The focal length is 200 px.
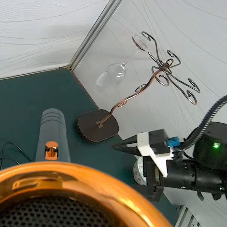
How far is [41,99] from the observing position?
68.4cm

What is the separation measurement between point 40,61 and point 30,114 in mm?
237

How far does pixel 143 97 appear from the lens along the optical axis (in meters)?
0.854

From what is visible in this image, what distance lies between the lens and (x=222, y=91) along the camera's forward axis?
0.742 meters

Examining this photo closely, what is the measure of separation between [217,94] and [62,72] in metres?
0.550

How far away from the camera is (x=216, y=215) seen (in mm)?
855

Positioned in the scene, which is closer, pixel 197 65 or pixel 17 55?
pixel 17 55

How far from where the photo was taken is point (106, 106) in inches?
36.63

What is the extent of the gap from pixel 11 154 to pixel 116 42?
0.588 metres

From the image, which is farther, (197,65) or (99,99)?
(99,99)

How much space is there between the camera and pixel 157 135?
393 mm

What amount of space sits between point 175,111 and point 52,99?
0.447 meters

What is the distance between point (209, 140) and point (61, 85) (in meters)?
0.567

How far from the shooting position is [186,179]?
16.60 inches

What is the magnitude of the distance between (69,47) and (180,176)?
0.635 m

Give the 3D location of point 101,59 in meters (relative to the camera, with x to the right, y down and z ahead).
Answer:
(-0.064, -0.220, 0.897)

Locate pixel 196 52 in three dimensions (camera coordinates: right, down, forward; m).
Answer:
(0.241, -0.179, 0.743)

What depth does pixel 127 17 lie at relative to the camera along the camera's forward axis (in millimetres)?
804

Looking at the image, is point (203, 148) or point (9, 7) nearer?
point (203, 148)

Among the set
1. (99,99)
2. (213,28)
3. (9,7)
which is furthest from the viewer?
(99,99)

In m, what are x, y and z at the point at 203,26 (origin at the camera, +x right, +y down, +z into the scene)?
(0.249, -0.243, 0.720)

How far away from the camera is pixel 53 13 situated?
59.2 cm

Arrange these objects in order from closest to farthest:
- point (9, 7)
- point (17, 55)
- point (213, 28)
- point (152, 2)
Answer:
point (9, 7)
point (17, 55)
point (213, 28)
point (152, 2)
